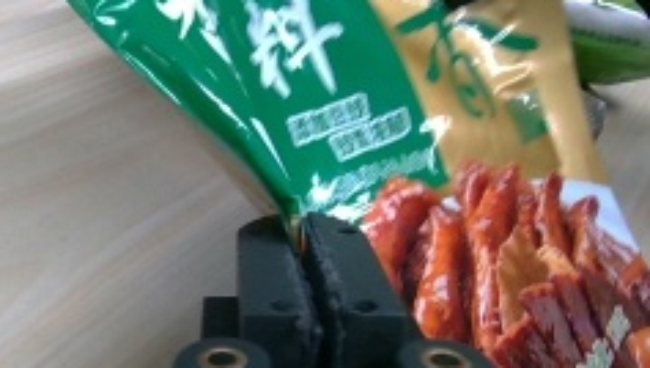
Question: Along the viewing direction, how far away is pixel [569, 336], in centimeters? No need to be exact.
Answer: 12 cm

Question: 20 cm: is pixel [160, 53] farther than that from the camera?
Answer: No

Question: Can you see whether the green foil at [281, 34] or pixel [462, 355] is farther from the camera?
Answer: The green foil at [281, 34]

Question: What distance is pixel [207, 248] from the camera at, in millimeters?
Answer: 186 mm

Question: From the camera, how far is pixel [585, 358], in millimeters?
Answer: 118 mm

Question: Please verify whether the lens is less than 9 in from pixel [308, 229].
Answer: Yes

